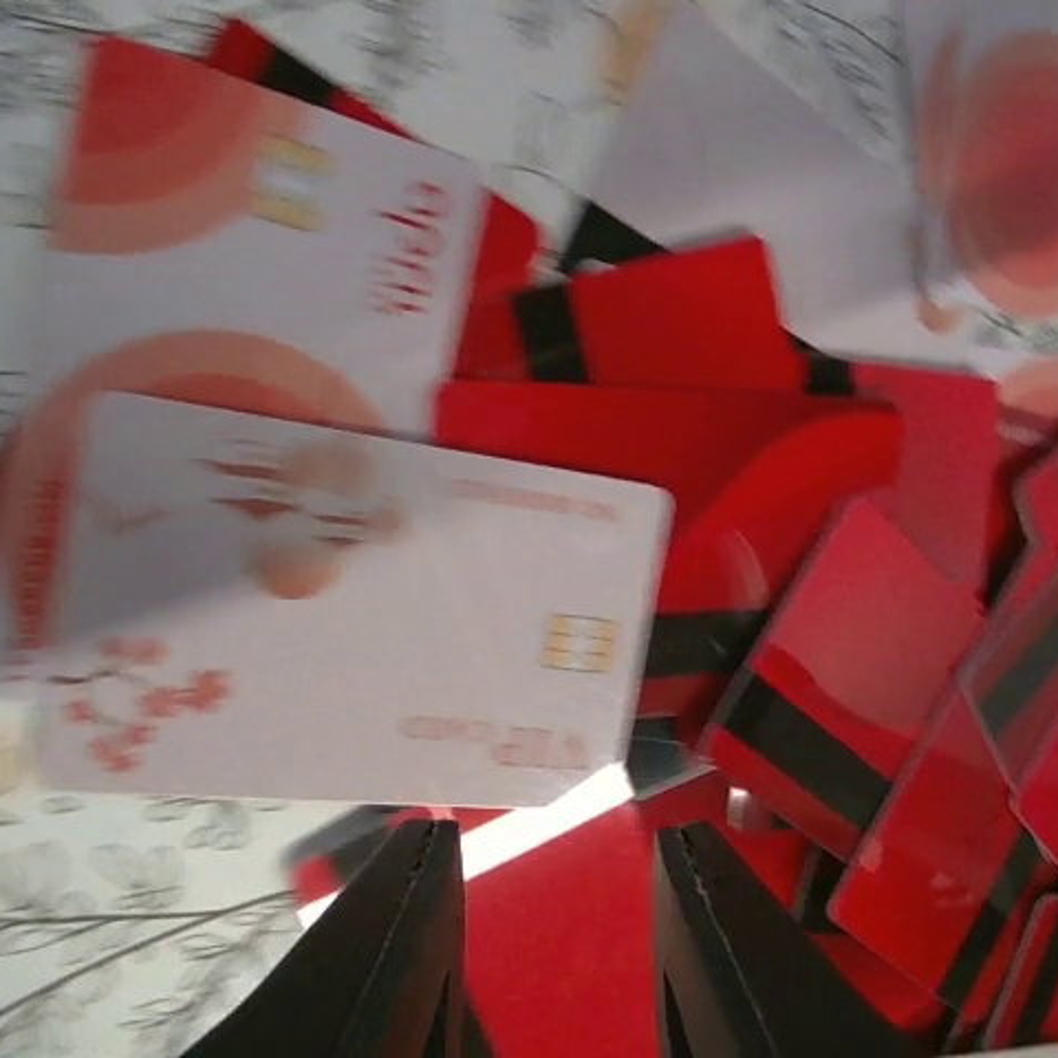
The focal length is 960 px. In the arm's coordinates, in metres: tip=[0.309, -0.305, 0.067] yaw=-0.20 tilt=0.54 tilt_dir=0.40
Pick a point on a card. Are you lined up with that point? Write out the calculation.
Card: pixel (349, 605)
Where the gripper would land: (406, 714)
Offset right in the image: about -0.008 m
Offset up in the image: about 0.018 m
Image right, in the arm's axes = (cos(yaw), sin(yaw)) = (cos(-0.20), sin(-0.20)) = (0.980, -0.199)
Image up, in the arm's axes = (-sin(yaw), cos(yaw)) = (0.199, 0.980)
Move = offset right * image right + offset up * image up = -0.008 * (0.980, -0.199) + 0.018 * (0.199, 0.980) = (-0.004, 0.019) m
Goal = tip + move = (0.309, -0.305) + (-0.004, 0.019) = (0.305, -0.286) m
Distance to move = sqrt((-0.004)^2 + 0.019^2) = 0.019 m
Lined up (within 0.02 m)? 0.019 < 0.02, so yes
